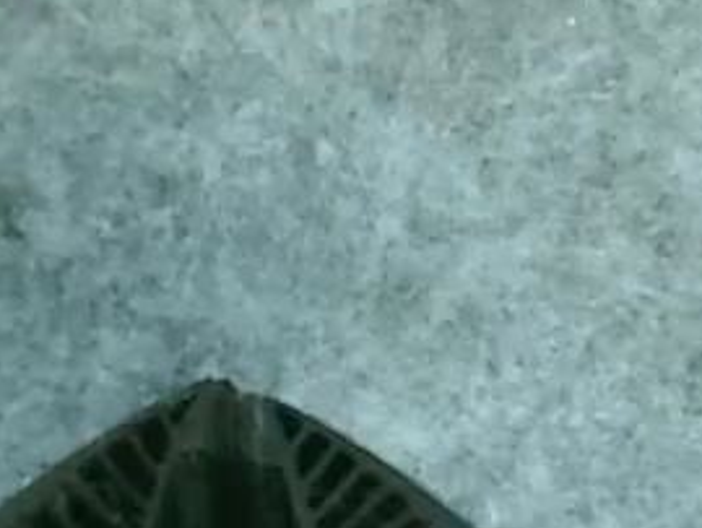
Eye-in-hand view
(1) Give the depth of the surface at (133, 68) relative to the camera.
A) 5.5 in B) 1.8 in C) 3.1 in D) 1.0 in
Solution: A)
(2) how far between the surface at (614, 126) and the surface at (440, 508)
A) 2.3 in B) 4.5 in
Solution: A)
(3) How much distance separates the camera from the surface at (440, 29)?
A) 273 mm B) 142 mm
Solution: B)
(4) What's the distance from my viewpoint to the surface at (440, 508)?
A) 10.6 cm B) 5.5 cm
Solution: A)
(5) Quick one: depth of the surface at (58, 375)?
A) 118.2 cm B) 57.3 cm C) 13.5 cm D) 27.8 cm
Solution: C)
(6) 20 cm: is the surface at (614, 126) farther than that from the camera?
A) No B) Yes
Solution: A)
